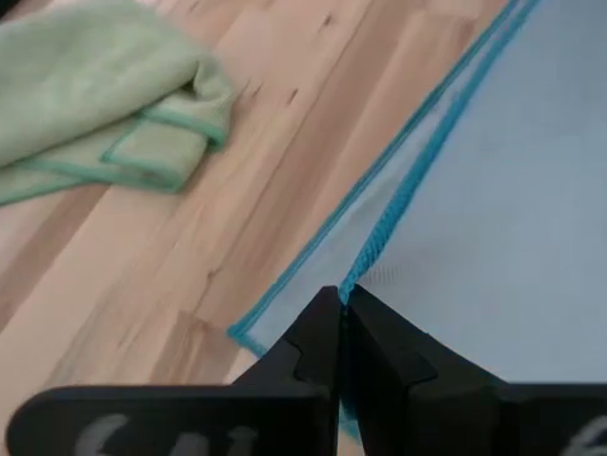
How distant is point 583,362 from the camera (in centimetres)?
17.9

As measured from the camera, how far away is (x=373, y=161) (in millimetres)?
244

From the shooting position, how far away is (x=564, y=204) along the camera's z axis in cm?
21.5

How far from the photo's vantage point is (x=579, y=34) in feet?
0.88

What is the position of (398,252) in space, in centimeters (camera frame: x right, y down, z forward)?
(5.0, 1.3, 21.5)

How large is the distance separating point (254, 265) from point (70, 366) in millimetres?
110

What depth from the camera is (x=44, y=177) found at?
0.27m

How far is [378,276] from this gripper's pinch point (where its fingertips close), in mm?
105

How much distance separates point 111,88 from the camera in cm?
27.1

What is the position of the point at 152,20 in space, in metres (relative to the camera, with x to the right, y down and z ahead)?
(-0.112, -0.153, 0.302)

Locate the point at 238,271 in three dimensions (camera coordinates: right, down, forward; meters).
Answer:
(-0.036, 0.024, 0.223)

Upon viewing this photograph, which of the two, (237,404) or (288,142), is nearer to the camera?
(237,404)

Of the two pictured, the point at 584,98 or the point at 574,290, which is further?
the point at 584,98

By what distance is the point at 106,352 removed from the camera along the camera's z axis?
21.2 cm

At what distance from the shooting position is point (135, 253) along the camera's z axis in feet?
0.78

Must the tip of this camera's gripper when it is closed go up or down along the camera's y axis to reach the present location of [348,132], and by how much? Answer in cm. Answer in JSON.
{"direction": "up", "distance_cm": 8.0}

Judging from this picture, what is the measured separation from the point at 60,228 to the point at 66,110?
7.9 cm

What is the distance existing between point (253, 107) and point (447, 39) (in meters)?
0.14

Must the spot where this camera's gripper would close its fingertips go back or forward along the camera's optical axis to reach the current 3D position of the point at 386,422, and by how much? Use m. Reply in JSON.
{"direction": "back", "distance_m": 0.041}

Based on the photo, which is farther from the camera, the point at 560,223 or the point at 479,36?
the point at 479,36

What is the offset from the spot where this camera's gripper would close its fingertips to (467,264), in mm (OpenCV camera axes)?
(73, -2, 98)

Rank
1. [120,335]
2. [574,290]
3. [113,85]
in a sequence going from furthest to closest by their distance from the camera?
[113,85] > [120,335] > [574,290]

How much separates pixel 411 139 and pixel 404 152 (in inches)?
0.42

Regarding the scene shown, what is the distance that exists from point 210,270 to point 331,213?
2.94 inches

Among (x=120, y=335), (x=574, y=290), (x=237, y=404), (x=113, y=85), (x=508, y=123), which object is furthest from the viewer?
(x=113, y=85)

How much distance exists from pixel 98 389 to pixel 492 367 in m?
0.19

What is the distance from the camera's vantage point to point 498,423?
0.04 meters
